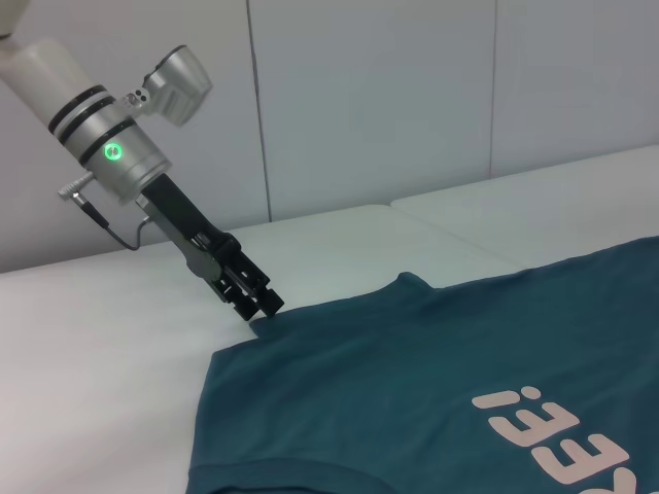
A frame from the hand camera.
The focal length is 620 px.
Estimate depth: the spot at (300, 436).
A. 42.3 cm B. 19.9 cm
A
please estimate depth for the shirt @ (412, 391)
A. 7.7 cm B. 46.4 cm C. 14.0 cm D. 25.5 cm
B
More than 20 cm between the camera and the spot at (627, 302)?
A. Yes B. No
A
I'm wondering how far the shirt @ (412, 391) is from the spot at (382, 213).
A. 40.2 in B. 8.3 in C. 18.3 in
C
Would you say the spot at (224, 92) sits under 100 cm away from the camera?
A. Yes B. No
A
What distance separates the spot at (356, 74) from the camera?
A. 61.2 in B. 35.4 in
B
